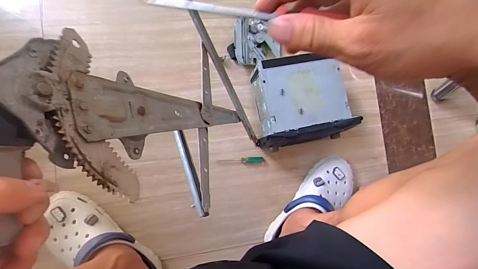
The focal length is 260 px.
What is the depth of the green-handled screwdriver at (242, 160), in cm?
63.1
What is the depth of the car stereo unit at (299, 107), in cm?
59.9
